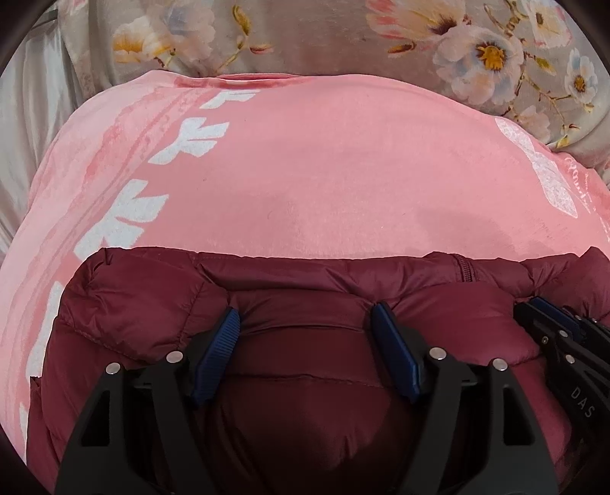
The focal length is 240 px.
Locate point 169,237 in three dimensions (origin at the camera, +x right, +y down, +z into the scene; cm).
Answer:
(-10.9, -0.8, 16.6)

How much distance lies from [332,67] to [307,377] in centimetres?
47.3

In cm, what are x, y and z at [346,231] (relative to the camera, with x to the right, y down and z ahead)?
(3.1, -1.1, 17.0)

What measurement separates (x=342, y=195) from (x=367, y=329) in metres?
0.119

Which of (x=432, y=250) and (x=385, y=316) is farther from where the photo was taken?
(x=432, y=250)

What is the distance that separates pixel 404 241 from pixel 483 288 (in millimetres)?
69

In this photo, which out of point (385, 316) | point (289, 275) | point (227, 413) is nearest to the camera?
point (227, 413)

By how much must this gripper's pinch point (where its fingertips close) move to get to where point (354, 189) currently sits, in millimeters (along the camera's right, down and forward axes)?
(44, -85, 69)

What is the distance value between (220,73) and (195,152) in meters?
0.277

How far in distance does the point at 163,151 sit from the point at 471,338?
1.190 feet

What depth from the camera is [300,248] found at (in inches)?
6.33

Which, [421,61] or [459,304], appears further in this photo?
[421,61]

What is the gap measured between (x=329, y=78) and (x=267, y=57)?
128 mm

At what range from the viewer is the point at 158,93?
1.011 ft

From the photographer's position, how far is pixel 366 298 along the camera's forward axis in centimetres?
12.2

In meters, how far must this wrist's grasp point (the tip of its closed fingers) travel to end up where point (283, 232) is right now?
0.062

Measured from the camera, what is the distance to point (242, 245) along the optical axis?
0.534 feet

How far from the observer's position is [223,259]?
0.132 m

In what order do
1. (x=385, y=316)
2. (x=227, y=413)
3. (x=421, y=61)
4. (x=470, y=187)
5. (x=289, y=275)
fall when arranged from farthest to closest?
(x=421, y=61)
(x=470, y=187)
(x=289, y=275)
(x=385, y=316)
(x=227, y=413)

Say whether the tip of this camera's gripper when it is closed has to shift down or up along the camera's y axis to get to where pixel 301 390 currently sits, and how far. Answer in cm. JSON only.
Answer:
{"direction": "down", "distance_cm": 2.4}

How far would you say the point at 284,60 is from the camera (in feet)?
1.118

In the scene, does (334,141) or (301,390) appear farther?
(334,141)

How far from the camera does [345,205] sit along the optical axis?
0.187 m

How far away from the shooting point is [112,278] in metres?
0.111

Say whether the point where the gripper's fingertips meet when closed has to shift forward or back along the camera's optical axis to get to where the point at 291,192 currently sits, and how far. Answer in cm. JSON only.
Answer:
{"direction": "forward", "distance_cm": 6.6}

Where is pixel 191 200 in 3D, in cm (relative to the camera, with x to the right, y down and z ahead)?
(-10.3, -4.2, 19.3)

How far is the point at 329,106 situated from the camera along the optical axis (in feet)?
0.926
